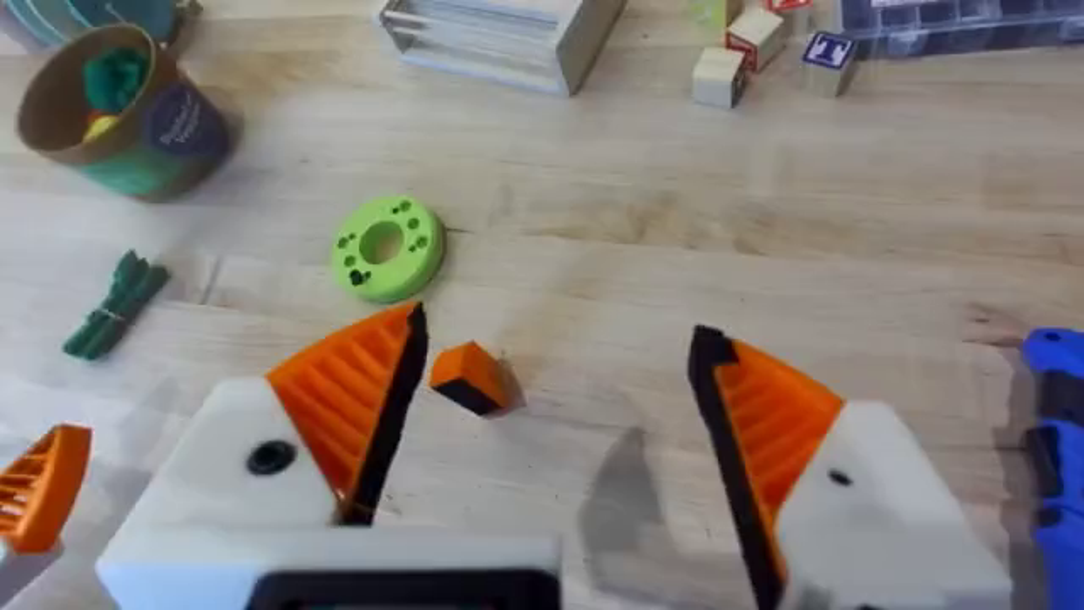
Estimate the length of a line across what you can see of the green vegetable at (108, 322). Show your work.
Actual span ≈ 9.5 cm
Opposite edges: (85, 359), (149, 261)
Span in the image = √((149 - 85)² + (359 - 261)²) = 117 px
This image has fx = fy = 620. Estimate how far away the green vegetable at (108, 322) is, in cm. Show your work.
Distance from the camera = focal length · actual span / span in the image = 620 · 9.5 / 117 = 50.3 cm
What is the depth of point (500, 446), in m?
0.41
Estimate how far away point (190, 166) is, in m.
0.57
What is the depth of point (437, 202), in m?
0.51
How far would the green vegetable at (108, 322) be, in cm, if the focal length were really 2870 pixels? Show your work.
Distance from the camera = focal length · actual span / span in the image = 2870 · 9.5 / 117 = 233.0 cm
